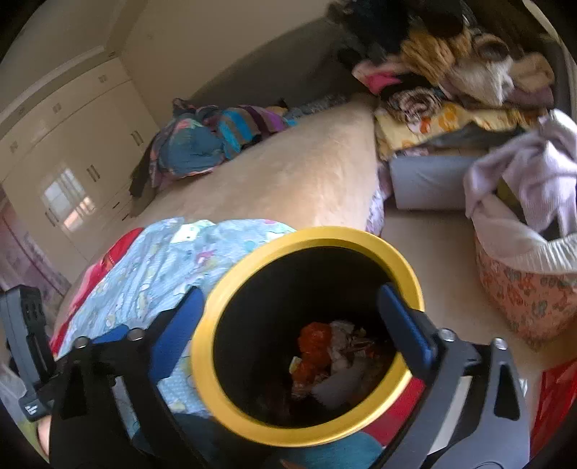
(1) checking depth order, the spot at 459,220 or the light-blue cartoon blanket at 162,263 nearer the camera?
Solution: light-blue cartoon blanket at 162,263
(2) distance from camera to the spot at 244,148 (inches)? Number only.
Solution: 43.0
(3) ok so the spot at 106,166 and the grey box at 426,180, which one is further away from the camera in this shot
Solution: spot at 106,166
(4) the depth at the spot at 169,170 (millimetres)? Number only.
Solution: 1010
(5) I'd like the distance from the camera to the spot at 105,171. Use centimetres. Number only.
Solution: 204.0
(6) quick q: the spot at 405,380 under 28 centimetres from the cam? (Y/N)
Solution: Y
